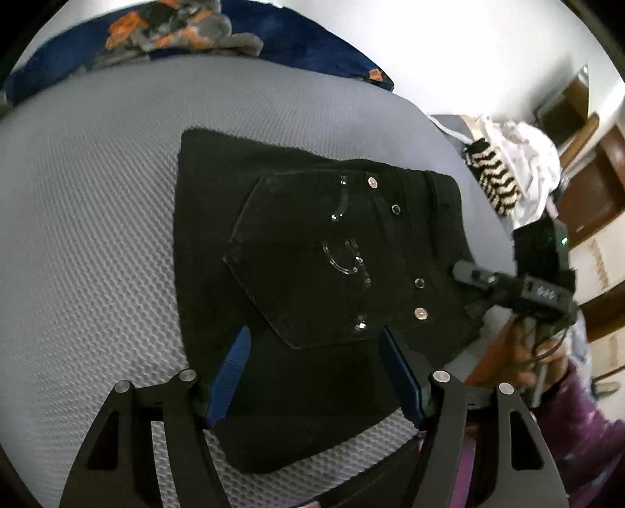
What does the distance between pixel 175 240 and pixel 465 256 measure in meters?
0.28

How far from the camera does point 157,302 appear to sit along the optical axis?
0.12m

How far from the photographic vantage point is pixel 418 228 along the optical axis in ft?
0.70

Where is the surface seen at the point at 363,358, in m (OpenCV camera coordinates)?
(0.035, 0.063, 0.149)

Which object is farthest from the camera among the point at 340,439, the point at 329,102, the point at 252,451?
the point at 329,102

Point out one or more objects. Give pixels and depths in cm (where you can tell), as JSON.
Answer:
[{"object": "crumpled white cloth", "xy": [519, 152]}, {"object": "black-and-cream striped knit", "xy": [492, 183], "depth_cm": 57.7}, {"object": "rumpled navy blanket", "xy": [273, 35]}, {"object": "bed", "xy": [97, 234]}, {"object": "purple patterned sleeve", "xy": [577, 430]}]

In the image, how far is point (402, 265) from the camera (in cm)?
19.0

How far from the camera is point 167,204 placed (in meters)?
0.15

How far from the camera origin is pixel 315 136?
25.9cm

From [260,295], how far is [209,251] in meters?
0.04

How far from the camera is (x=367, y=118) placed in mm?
345

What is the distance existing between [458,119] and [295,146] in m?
0.85

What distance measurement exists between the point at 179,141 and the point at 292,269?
16.5 centimetres

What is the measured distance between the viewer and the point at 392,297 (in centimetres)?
17.6

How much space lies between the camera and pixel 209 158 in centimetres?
16.7

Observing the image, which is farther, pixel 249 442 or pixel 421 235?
pixel 421 235

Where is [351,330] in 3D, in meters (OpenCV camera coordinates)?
(0.027, 0.044, 0.154)

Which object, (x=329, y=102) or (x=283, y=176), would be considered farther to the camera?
(x=329, y=102)
